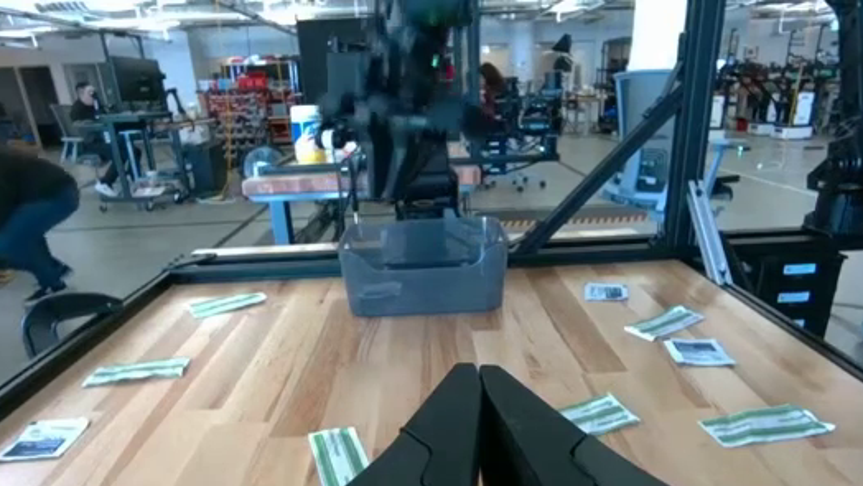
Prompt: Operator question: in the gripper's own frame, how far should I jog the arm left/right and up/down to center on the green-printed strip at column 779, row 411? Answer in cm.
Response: It's 26 centimeters to the right and 17 centimeters down.

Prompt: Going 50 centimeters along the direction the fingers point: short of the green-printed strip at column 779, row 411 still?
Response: No

